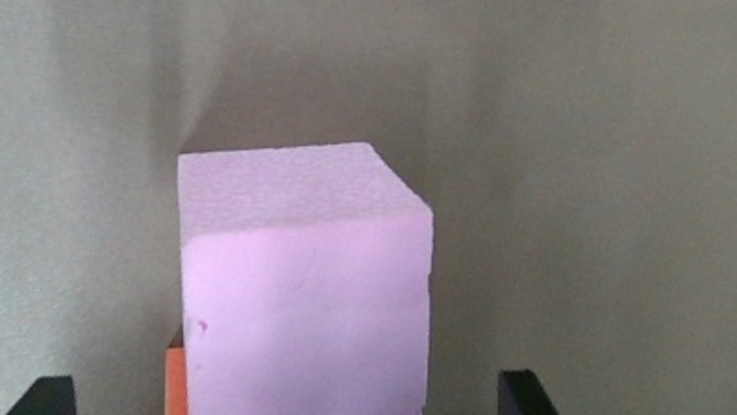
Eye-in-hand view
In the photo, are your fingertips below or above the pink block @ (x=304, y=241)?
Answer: Below.
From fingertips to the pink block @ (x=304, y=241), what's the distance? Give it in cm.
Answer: 3.3 cm.
